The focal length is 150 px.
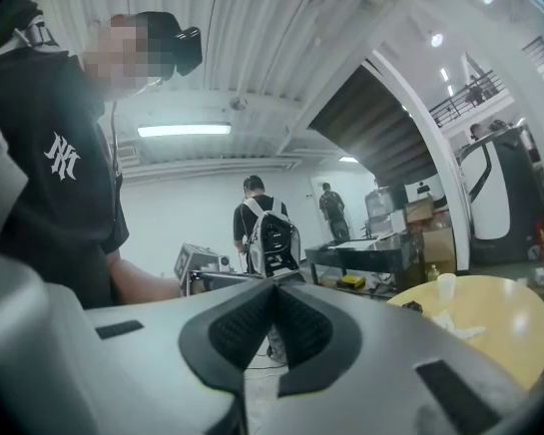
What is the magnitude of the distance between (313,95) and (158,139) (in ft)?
7.655

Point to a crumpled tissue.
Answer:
[463, 331]

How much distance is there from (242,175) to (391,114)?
2800 millimetres

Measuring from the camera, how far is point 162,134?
1.410 meters

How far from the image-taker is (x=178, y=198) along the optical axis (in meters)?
2.506

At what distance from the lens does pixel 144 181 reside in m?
2.268

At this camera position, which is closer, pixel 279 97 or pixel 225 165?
pixel 279 97

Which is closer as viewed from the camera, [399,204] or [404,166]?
[399,204]

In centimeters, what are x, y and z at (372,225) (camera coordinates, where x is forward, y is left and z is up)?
(211.4, -157.2, -14.9)

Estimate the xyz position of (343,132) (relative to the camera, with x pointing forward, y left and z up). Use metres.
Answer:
(2.103, -1.171, 1.375)

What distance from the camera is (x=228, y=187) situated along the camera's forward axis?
286.7 centimetres

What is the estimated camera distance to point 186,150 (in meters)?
2.321

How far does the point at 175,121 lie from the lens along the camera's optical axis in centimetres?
163.1

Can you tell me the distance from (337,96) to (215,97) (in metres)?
1.572

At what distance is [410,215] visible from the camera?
1.358 meters

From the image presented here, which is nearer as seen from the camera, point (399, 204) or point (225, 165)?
point (399, 204)

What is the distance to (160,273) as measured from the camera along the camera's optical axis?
7.130ft

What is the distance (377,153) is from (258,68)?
2.288m
